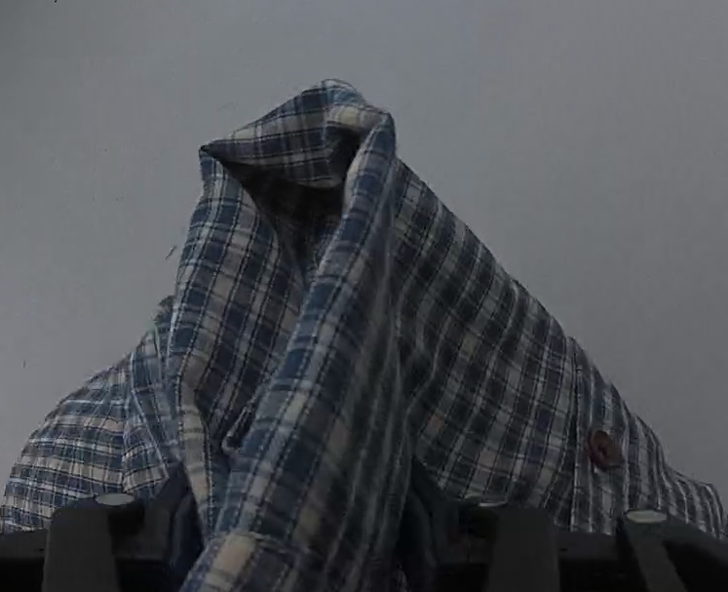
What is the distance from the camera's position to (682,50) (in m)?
0.318

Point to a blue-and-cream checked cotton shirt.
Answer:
(352,349)

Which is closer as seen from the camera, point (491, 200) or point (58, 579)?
point (58, 579)

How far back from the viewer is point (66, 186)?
13.40 inches

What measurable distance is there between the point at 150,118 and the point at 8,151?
0.268ft

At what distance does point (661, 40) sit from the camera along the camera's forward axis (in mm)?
319

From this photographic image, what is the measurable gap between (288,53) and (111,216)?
11.5cm

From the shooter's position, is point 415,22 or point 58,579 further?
point 415,22

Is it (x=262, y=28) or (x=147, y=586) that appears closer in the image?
(x=147, y=586)

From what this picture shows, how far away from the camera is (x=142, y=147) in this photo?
33.5 cm

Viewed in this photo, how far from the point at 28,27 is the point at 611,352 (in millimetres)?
333

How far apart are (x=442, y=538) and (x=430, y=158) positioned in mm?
247

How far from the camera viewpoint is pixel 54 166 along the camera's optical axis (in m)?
0.340

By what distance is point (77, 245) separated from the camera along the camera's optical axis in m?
0.343

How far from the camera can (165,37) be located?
32.9 centimetres

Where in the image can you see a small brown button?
(602,447)

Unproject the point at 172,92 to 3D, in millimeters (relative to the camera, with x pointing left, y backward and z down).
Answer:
(90, -332, -97)

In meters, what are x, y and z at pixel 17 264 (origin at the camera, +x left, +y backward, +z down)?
(0.177, -0.347, -0.016)

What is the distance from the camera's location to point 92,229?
0.341 m
